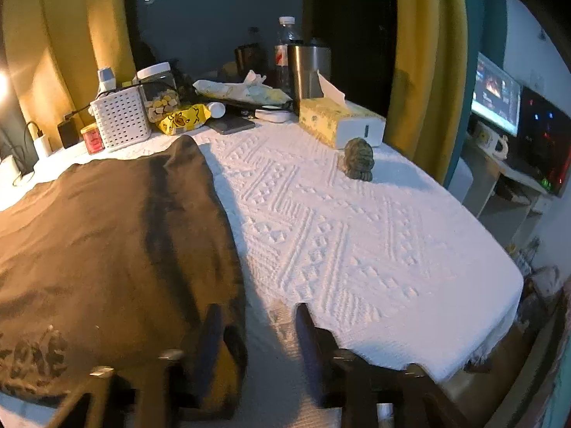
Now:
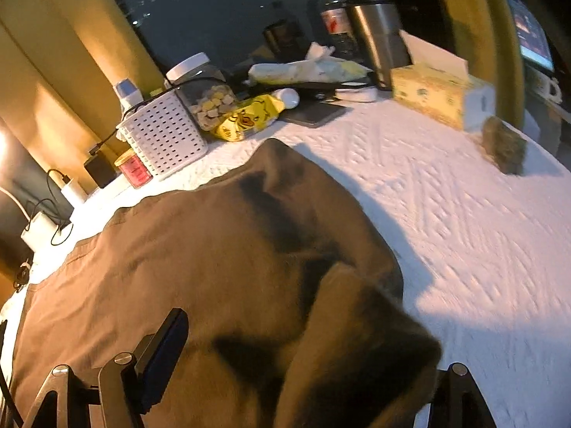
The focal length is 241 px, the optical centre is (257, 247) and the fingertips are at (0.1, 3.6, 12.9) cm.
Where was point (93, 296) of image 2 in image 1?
[39, 216]
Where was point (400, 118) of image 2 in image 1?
[289, 136]
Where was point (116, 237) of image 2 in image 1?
[66, 180]
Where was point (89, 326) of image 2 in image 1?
[31, 234]
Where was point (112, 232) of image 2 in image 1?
[65, 177]
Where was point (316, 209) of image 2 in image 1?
[186, 180]
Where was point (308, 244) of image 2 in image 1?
[170, 195]
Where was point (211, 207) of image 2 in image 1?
[129, 170]
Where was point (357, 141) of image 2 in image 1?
[243, 146]
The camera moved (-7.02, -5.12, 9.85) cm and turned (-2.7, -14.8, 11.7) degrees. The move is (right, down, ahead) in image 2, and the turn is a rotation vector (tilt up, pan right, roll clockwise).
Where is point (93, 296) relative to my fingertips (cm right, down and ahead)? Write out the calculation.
In image 1: (39, 216)
Lens distortion: large, but it mostly cancels out here
With the camera's turn undone = (39, 216) rotated by (2.7, 14.8, -11.7) degrees = (129, 242)
Disparity in y = 242 - 296 = -54 px
Pixels from centre = 242 - 247 = -5 px
Depth = (focal length · move down - pixels from centre · move ahead) / disparity = (241 · (-5.12) - (-5) · 9.85) / (-54) = (-1233.92 - (-49.25)) / (-54) = -1184.67 / (-54) = 21.9 cm
Right of the camera ≈ -18.3 cm
Down from the camera ≈ 5.4 cm
From the fingertips = (right, down, depth) - fingertips = (-18.3, 5.4, 21.9) - (0.1, 3.6, 12.9) = (-18.4, 1.8, 9.0) cm
Would the fingertips close on that exact spot? no
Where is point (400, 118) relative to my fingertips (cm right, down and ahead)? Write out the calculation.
In image 1: (289, 136)
Lens distortion: too large to triangulate
Estimated depth ≈ 21.4 cm
Right of the camera ≈ 16.8 cm
Down from the camera ≈ -15.1 cm
From the fingertips = (right, down, depth) - fingertips = (16.8, -15.1, 21.4) - (0.1, 3.6, 12.9) = (16.7, -18.7, 8.5) cm
Would the fingertips close on that exact spot? no
